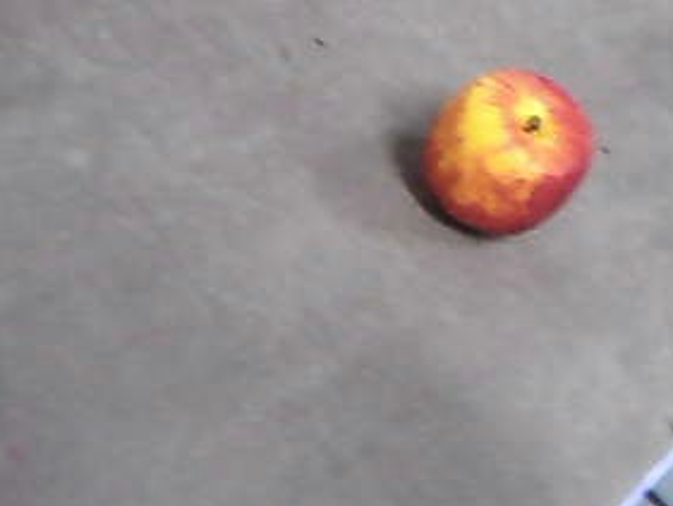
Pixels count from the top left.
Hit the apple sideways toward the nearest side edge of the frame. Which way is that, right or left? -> right
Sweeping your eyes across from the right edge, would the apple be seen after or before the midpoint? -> before
